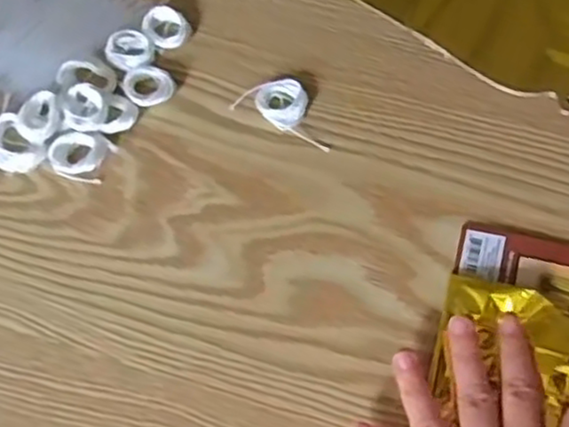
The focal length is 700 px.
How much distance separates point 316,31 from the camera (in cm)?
44.5

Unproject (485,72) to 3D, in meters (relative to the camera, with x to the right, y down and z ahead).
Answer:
(0.124, -0.088, 0.416)

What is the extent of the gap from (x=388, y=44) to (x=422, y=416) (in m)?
0.226

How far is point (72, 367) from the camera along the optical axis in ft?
1.321

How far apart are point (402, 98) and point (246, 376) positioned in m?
0.186

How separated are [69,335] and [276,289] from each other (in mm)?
113

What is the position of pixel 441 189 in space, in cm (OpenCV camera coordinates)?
(9.3, -1.4, 39.8)

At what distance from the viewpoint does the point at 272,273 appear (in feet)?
1.311

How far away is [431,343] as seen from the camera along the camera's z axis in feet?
1.220

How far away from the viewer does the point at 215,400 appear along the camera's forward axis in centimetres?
38.4

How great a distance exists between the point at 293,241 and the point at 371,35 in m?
0.142

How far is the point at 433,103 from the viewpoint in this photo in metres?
0.417

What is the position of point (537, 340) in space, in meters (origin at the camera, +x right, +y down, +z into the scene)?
(0.136, 0.069, 0.357)

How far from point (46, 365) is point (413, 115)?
246 millimetres

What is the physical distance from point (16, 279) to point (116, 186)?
7.3 cm

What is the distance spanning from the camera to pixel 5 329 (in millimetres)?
416

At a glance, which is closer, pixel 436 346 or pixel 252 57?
pixel 436 346

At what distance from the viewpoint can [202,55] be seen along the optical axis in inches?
17.71

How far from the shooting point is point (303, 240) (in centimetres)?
40.2
